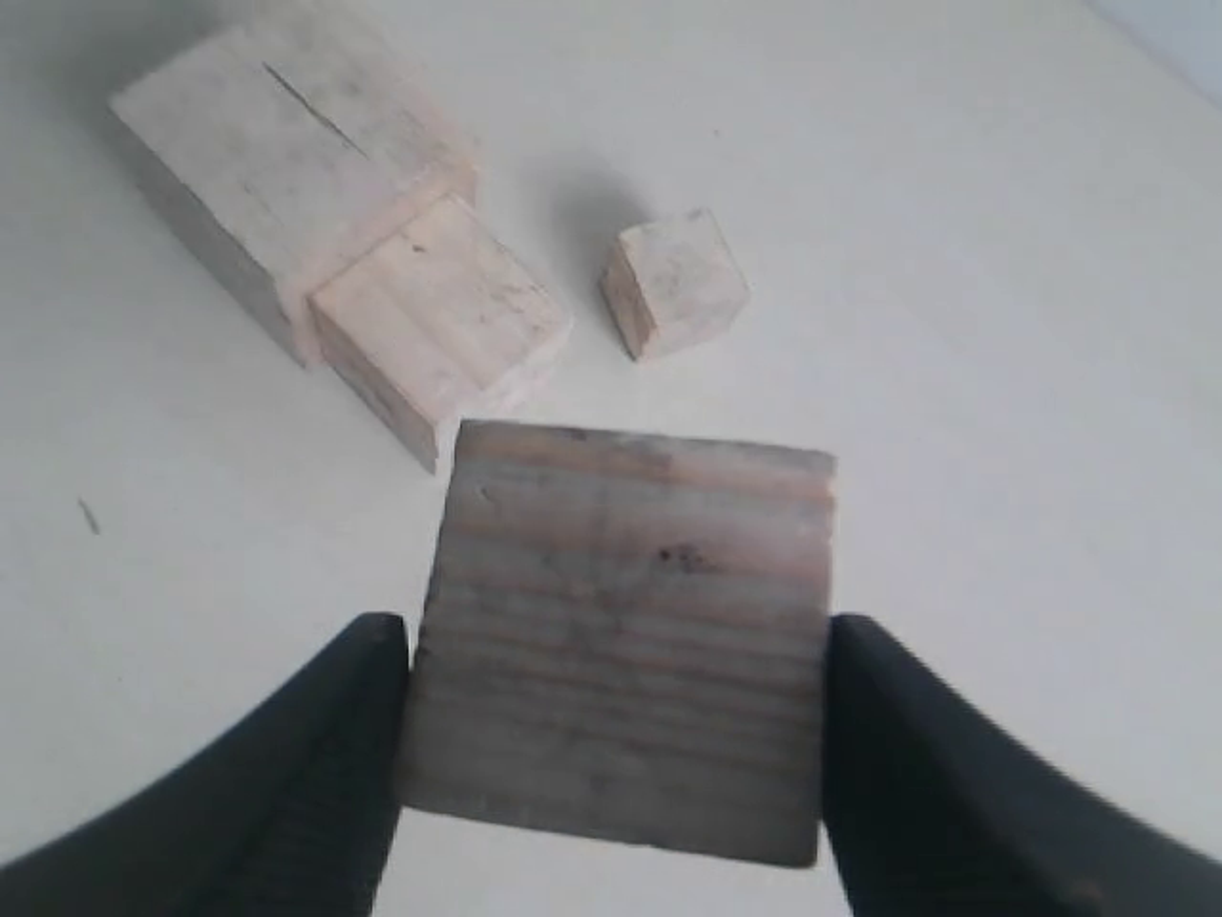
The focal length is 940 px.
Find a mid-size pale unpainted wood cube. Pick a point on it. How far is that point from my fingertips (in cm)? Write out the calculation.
Where the fingertips would meet: at (603, 670), depth ~ 12.0 cm
Mid-size pale unpainted wood cube: at (287, 144), depth ~ 28.8 cm
Forward = object depth - fingertip depth = 28.8 - 12.0 = 16.8 cm
Right of the fingertips ~ -9.7 cm
Down from the fingertips ~ -11.6 cm
Straight-line distance = sqrt(forward**2 + right**2 + down**2) = sqrt(16.8**2 + (-9.7)**2 + (-11.6)**2) = 22.6 cm
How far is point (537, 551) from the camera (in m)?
0.122
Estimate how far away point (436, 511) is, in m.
0.340
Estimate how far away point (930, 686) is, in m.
0.097
